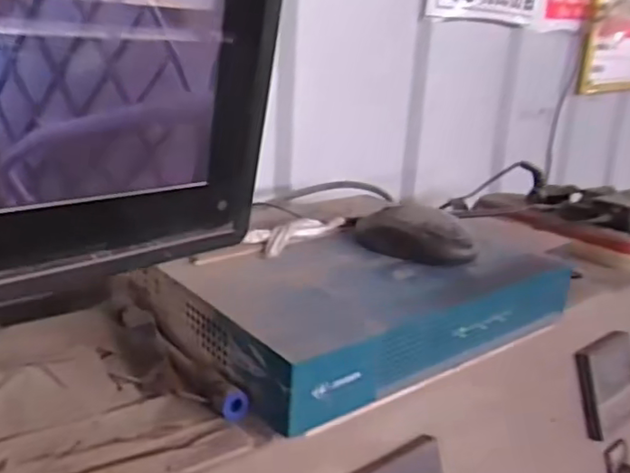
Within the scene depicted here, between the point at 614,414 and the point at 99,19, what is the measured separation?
0.463 metres

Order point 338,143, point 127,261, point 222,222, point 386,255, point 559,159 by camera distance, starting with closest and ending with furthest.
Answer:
point 127,261, point 222,222, point 386,255, point 338,143, point 559,159

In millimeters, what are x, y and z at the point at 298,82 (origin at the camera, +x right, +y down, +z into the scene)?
(-23, -216, 861)

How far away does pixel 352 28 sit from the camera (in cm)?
79.9

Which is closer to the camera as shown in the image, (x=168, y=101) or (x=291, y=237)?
(x=168, y=101)

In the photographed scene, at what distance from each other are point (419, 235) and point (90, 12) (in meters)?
0.251

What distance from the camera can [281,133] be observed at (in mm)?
647

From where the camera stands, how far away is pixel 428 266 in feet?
1.375

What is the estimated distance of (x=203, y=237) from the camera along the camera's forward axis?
0.347m

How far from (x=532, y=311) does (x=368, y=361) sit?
0.147 metres

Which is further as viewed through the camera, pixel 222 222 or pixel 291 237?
pixel 291 237

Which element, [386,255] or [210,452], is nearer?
[210,452]

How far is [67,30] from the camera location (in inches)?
10.04

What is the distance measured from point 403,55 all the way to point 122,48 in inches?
21.55

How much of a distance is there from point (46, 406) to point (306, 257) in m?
0.186

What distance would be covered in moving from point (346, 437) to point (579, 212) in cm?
35.1

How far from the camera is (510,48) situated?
90.9cm

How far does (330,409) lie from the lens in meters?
0.317

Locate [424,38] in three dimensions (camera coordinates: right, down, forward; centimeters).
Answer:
(13.4, -24.2, 75.1)

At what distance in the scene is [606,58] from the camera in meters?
1.007

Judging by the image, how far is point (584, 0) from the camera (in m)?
0.952

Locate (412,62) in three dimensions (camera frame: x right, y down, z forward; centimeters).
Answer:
(12.0, -21.5, 75.8)

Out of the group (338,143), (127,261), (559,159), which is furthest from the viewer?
(559,159)
